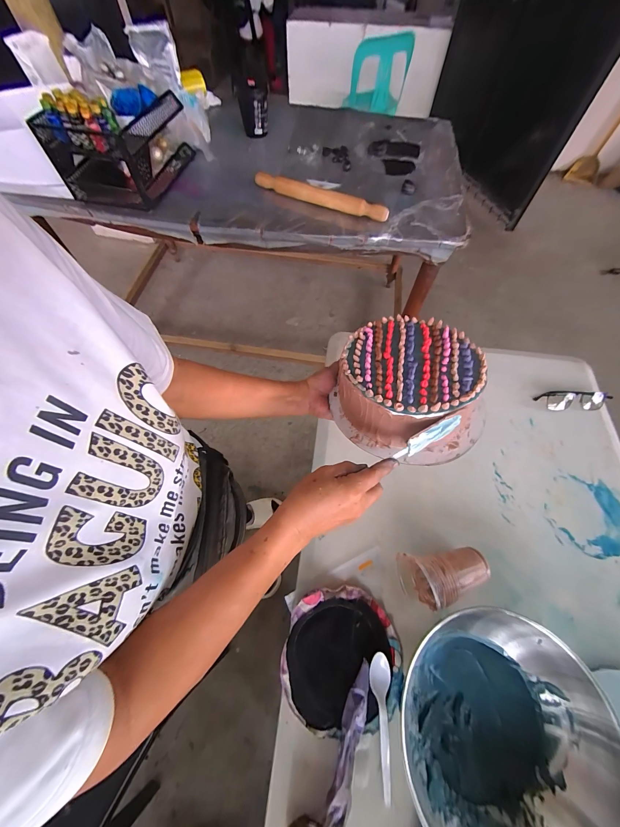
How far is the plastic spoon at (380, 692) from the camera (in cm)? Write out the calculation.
Edge pixels: (384, 654), (384, 804)
Real span parallel to the image plane ≈ 19.3 cm
Apparent span = 804 − 654 = 150 px
Focal length ≈ 290 px
Distance from the camera = focal length × real span ÷ apparent span = 290 × 19.3 ÷ 150 = 37.3 cm
